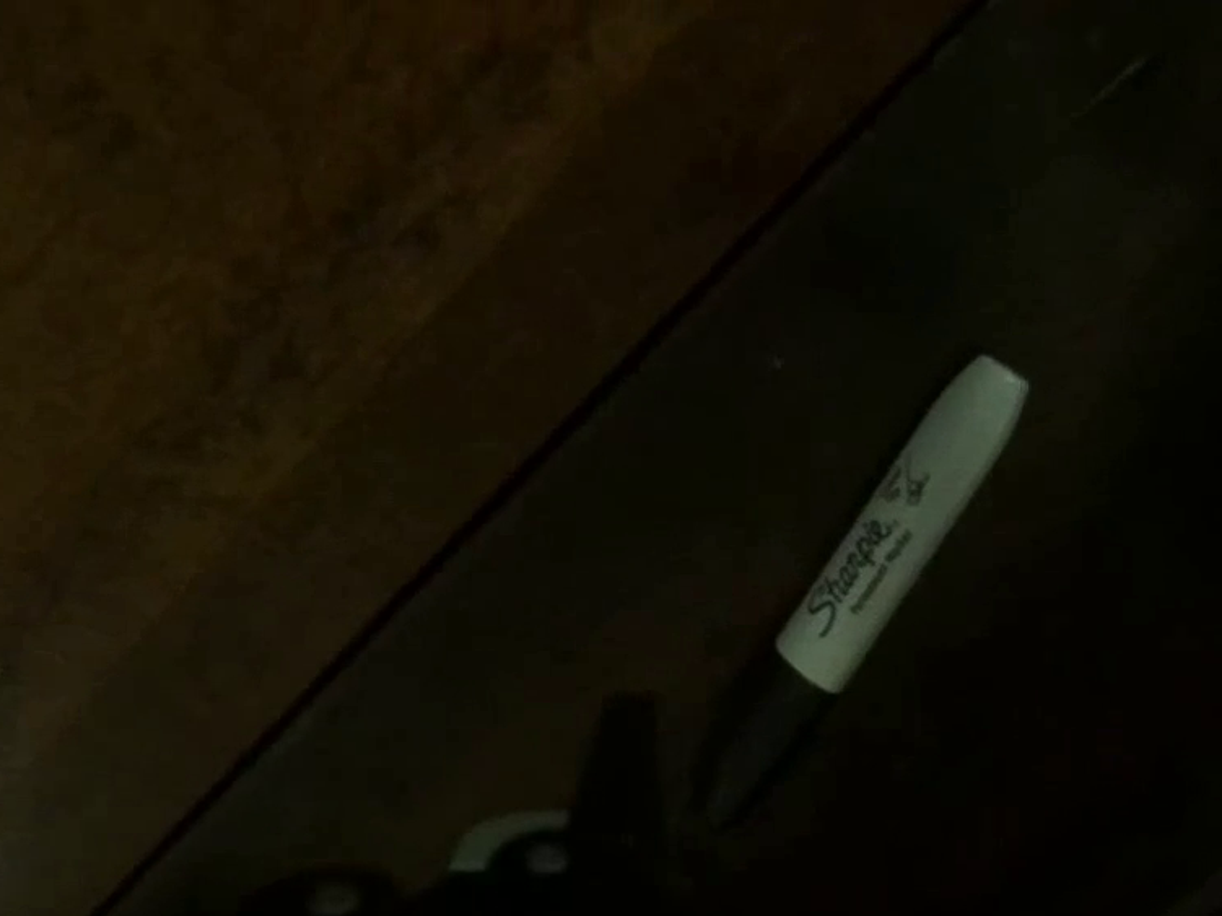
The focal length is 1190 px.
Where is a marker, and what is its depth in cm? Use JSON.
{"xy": [791, 685], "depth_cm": 29.9}
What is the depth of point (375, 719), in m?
0.311
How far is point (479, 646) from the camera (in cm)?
30.4
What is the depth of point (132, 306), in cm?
26.6
